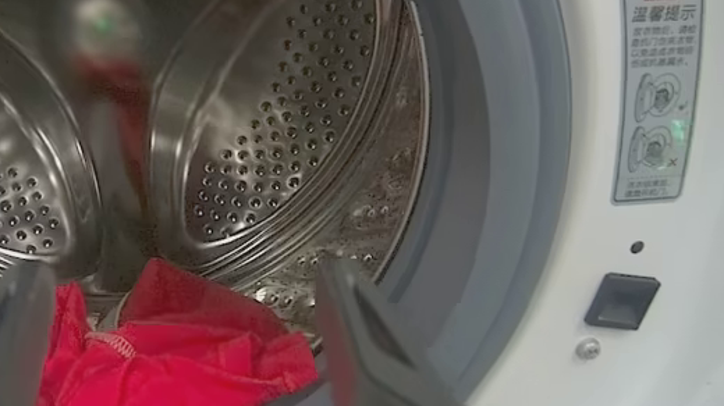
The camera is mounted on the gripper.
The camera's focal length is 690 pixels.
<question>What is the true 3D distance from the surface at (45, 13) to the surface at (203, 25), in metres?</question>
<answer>0.125</answer>
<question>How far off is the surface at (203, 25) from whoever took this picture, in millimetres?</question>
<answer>504</answer>
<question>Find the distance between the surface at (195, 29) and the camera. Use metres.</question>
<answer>0.506</answer>
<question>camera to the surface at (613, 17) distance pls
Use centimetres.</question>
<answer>21.9</answer>
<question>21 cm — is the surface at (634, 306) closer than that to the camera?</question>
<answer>No.</answer>
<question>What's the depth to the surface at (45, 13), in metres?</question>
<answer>0.479</answer>
